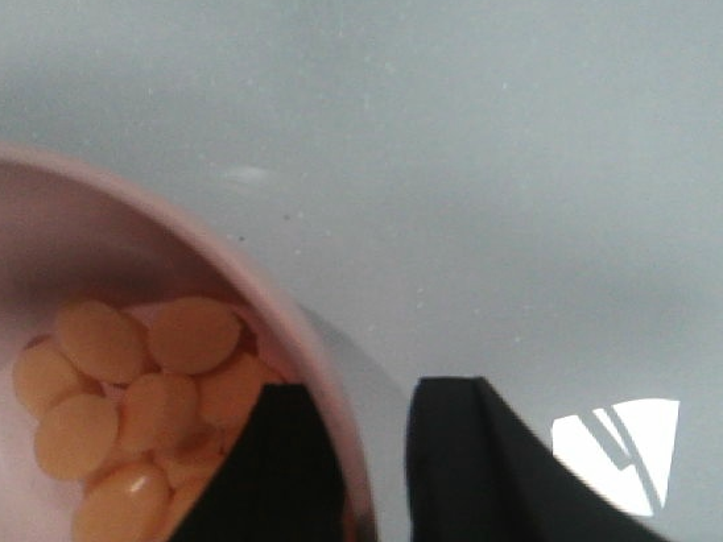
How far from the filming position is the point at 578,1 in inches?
5.82

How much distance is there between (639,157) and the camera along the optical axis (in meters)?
0.149

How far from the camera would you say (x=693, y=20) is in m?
0.145

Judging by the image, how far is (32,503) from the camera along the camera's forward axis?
0.155m

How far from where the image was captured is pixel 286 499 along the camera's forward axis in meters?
0.082

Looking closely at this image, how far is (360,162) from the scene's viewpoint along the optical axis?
0.158 meters

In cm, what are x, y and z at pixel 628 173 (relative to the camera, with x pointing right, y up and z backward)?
(6.1, 2.2, -14.9)

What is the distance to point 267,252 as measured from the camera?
6.41 inches

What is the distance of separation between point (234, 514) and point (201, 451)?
0.245 feet

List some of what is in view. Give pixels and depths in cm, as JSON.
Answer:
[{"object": "ham", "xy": [141, 413], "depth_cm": 15.0}]

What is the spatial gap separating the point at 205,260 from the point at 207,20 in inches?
2.48

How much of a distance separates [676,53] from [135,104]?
0.423 feet

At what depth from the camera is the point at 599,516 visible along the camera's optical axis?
0.080 metres

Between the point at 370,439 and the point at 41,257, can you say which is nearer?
the point at 41,257

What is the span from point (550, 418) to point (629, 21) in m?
0.094

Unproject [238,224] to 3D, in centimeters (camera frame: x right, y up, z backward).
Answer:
(-3.1, 1.2, -16.3)

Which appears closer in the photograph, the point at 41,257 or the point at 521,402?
the point at 41,257
